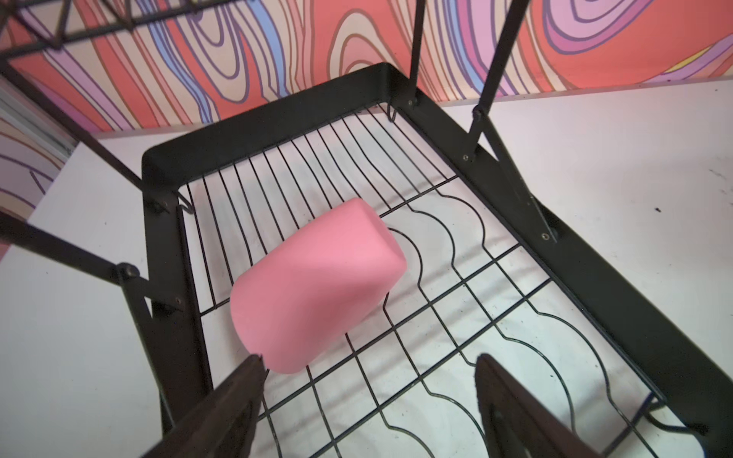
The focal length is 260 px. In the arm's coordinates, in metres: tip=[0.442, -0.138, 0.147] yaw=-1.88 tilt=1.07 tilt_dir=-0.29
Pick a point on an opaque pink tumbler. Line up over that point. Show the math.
Opaque pink tumbler: pixel (324, 279)
Spot straight below the gripper: (371, 393)
Offset right in the picture ≈ -0.026 m
Offset up in the picture ≈ 0.052 m
Picture right, in the arm's axes = (cos(yaw), sin(yaw)) = (cos(-1.88), sin(-1.88)) = (-0.304, -0.953)
Picture up, in the arm's axes = (-sin(yaw), cos(yaw)) = (0.953, -0.304)
Move = offset right × picture right + offset up × picture up = -0.026 × (-0.304, -0.953) + 0.052 × (0.953, -0.304) = (0.057, 0.009) m
New position = tip + move = (0.442, -0.138) + (0.057, 0.009) = (0.499, -0.129) m
Length of the move = √(0.057² + 0.009²) = 0.058 m
Lined up to begin with (within 0.02 m)? 0.058 ≥ 0.02, so no
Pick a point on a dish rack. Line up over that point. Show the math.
Dish rack: pixel (505, 288)
Spot straight below the gripper: (371, 393)
Offset right in the picture ≈ 0.115 m
Offset up in the picture ≈ 0.068 m
Picture right, in the arm's axes = (cos(yaw), sin(yaw)) = (cos(-1.88), sin(-1.88)) = (-0.304, -0.953)
Picture up, in the arm's axes = (-sin(yaw), cos(yaw)) = (0.953, -0.304)
Move = offset right × picture right + offset up × picture up = 0.115 × (-0.304, -0.953) + 0.068 × (0.953, -0.304) = (0.030, -0.130) m
New position = tip + move = (0.442, -0.138) + (0.030, -0.130) = (0.472, -0.268) m
Length of the move = √(0.030² + (-0.130)²) = 0.133 m
Lined up to begin with (within 0.02 m)? 0.133 ≥ 0.02, so no
